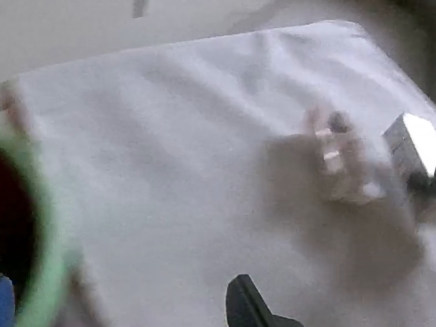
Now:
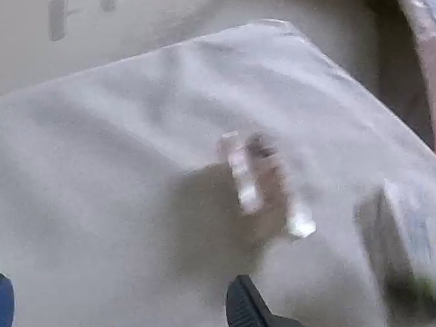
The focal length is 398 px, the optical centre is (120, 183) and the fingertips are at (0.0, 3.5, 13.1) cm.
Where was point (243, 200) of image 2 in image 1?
[328, 161]
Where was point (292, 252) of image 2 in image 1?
[362, 214]
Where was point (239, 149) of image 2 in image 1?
[323, 122]
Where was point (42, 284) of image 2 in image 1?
[155, 215]
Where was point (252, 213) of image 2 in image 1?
[334, 173]
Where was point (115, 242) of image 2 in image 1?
[218, 186]
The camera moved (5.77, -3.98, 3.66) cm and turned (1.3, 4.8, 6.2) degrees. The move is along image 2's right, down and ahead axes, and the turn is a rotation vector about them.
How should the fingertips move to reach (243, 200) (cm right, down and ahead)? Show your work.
Match in image 1: (328, 161)
Lens distortion: too large to triangulate
Depth by eye ≈ 28.1 cm
Right of the camera ≈ 9.0 cm
Down from the camera ≈ 1.3 cm
Offset = (right, down, depth) - fingertips = (9.0, 1.3, 28.1) - (0.0, 3.5, 13.1) = (9.0, -2.2, 15.0) cm
Between the fingers? no
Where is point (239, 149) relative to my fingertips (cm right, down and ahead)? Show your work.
Match in image 1: (323, 122)
Lens distortion: too large to triangulate
Depth by eye ≈ 31.8 cm
Right of the camera ≈ 9.9 cm
Down from the camera ≈ -2.8 cm
Offset = (right, down, depth) - fingertips = (9.9, -2.8, 31.8) - (0.0, 3.5, 13.1) = (9.9, -6.3, 18.7) cm
Between the fingers? no
